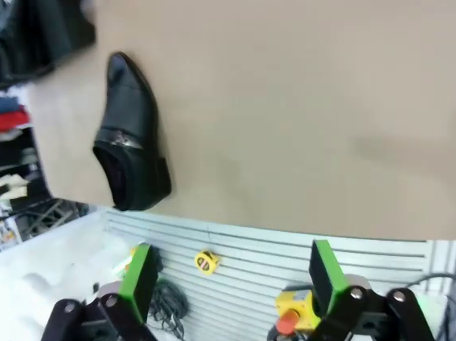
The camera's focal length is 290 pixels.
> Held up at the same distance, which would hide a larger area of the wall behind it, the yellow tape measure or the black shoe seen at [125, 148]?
the black shoe
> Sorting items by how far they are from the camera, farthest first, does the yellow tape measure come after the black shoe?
no
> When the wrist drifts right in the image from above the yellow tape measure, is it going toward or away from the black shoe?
away from
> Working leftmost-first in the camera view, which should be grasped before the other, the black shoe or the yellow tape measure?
the black shoe
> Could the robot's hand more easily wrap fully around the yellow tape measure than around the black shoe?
yes
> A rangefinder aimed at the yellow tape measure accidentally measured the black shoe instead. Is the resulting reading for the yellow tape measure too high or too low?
too low
